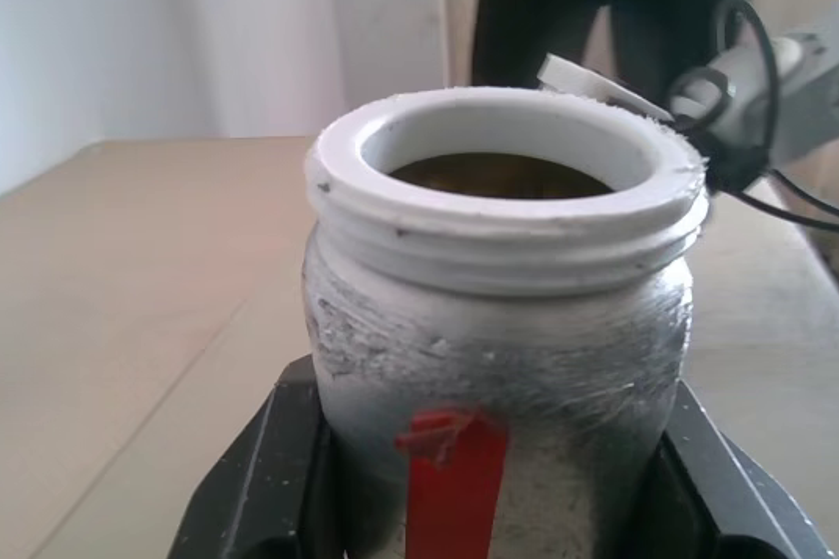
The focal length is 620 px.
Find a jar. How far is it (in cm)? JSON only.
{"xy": [528, 317], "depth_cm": 5.5}
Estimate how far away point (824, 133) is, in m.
0.298
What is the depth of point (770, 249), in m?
0.433
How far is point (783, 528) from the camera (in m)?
0.060
